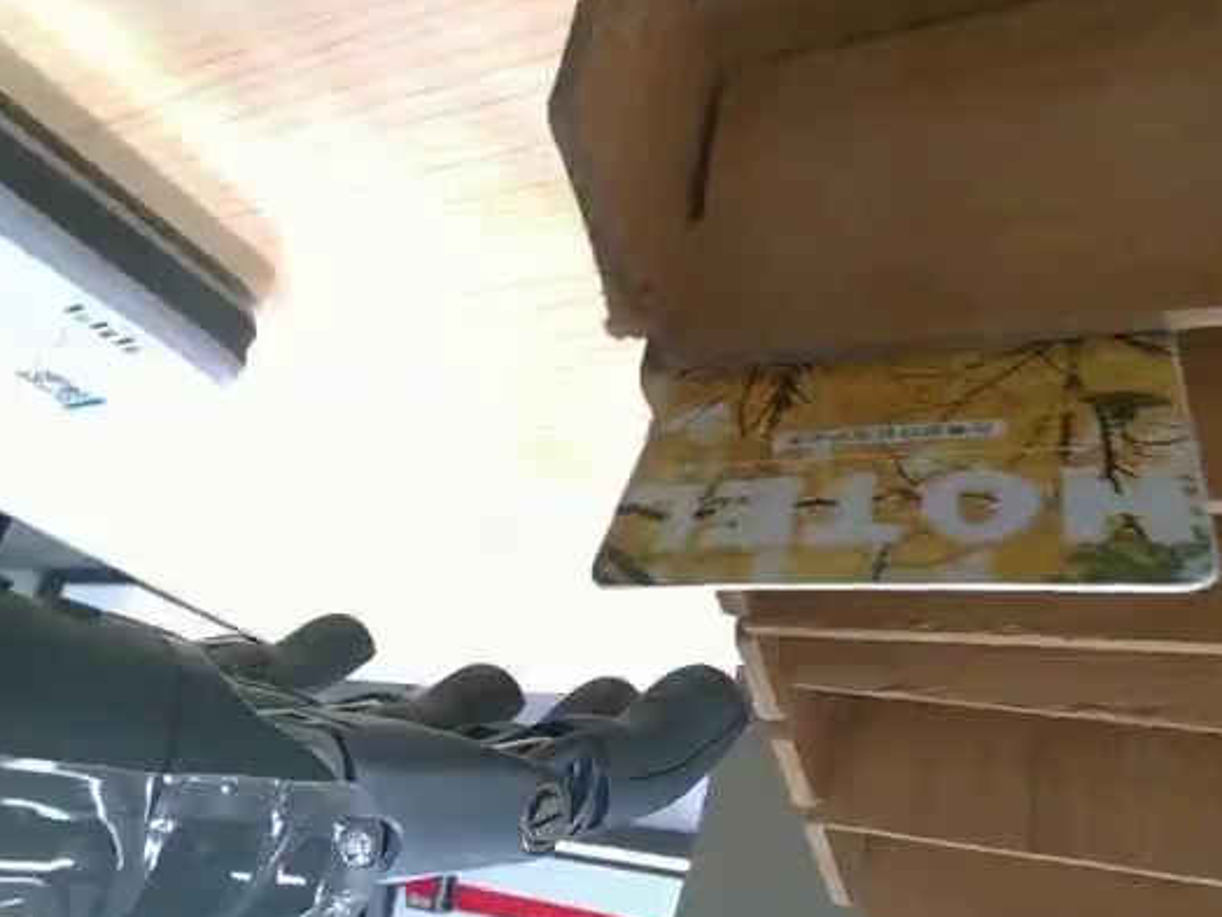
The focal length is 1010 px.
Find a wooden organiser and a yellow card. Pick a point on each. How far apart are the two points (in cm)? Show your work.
Wooden organiser: at (1099, 162), depth ≈ 11.2 cm
Yellow card: at (913, 465), depth ≈ 9.9 cm
Gap in the image plane ≈ 4.3 cm
Depth gap = 11.2 − 9.9 = 1.3 cm
Straight-line distance = √(gap in the image plane² + depth gap²) = √(4.3² + 1.3²) = 4.5 cm
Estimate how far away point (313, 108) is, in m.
0.223
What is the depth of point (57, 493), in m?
0.509
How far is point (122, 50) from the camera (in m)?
0.218
